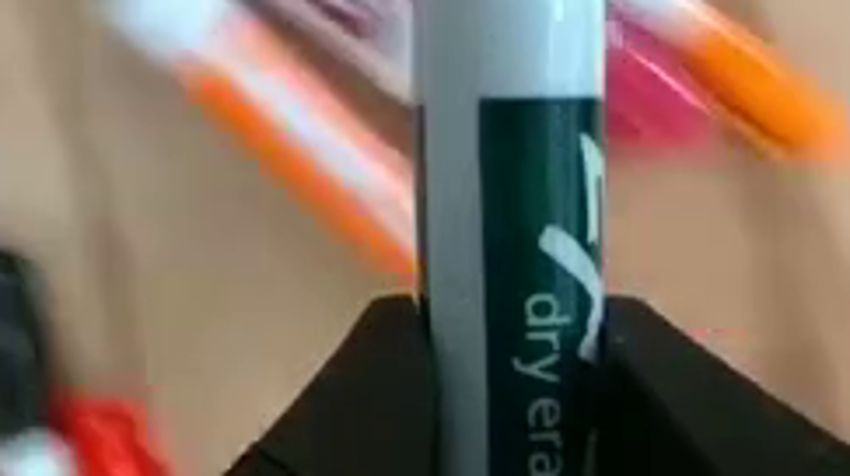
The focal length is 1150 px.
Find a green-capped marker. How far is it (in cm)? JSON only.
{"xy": [498, 71], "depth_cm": 9.1}
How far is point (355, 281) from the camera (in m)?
0.21
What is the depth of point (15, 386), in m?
0.20
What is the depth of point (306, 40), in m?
0.21
